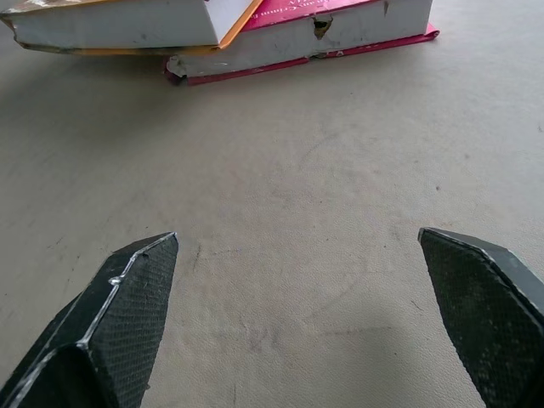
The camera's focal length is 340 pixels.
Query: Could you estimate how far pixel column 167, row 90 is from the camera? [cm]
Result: 22.4 cm
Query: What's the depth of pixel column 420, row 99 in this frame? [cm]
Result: 17.0 cm
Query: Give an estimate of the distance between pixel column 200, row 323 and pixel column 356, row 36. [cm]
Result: 18.0 cm
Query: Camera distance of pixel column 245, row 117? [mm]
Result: 186 mm
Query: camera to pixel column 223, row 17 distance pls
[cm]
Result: 17.3 cm
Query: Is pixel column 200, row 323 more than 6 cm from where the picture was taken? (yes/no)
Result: Yes
